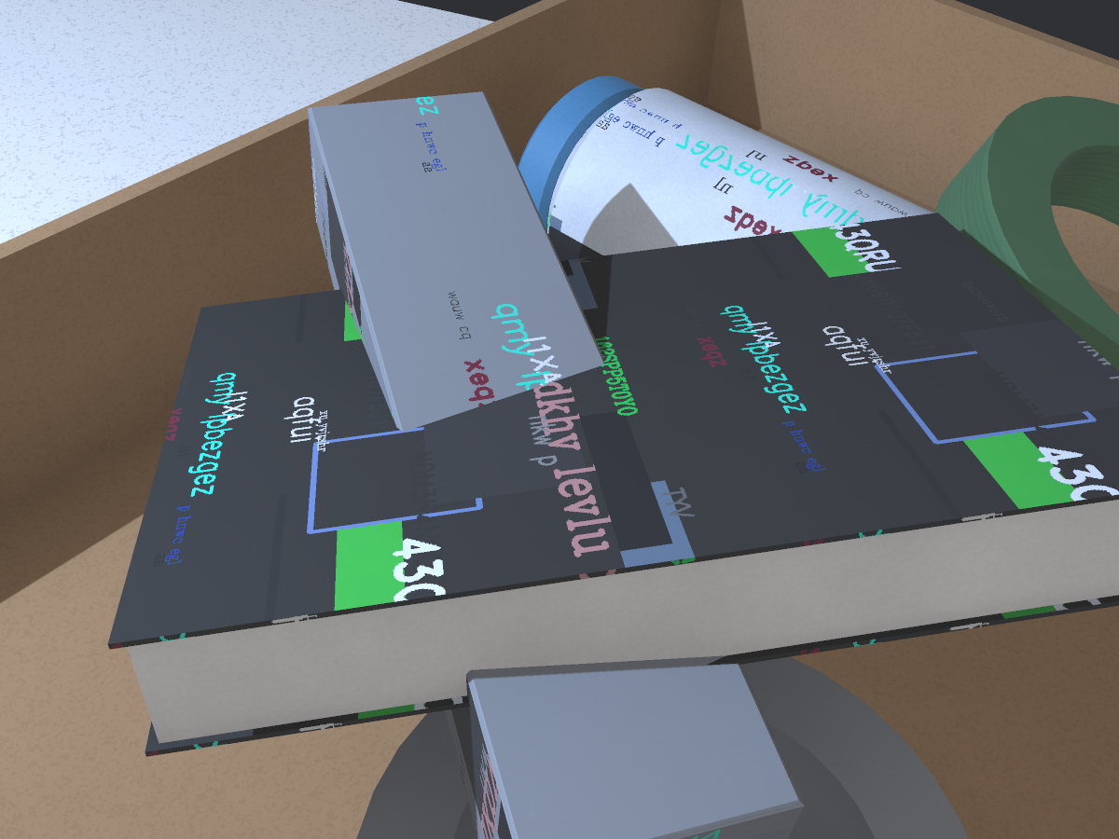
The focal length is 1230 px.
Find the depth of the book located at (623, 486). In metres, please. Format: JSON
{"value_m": 0.209}
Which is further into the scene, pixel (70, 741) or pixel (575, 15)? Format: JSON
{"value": "pixel (575, 15)"}
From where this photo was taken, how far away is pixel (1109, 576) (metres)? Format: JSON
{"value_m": 0.206}
